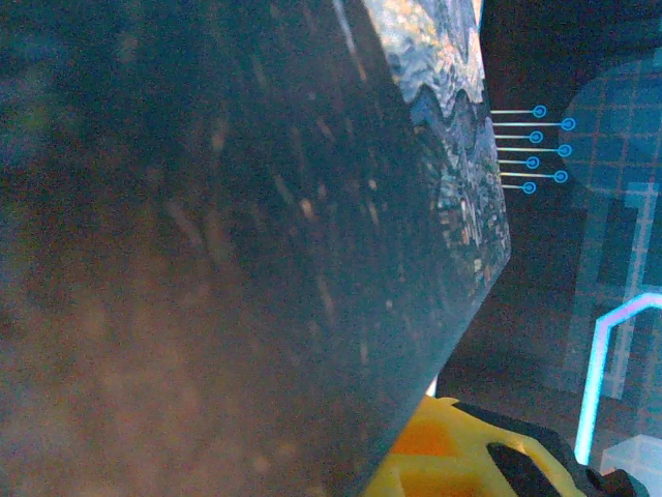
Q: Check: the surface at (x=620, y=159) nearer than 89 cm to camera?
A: Yes.
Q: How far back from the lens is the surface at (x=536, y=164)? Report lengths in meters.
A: 0.587 m.
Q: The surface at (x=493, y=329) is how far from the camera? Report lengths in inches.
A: 24.6 in.
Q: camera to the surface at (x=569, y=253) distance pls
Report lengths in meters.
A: 0.572 m.
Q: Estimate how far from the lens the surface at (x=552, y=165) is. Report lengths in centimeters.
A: 57.7 cm.
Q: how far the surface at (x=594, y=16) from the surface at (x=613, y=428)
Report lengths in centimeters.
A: 57.0 cm.
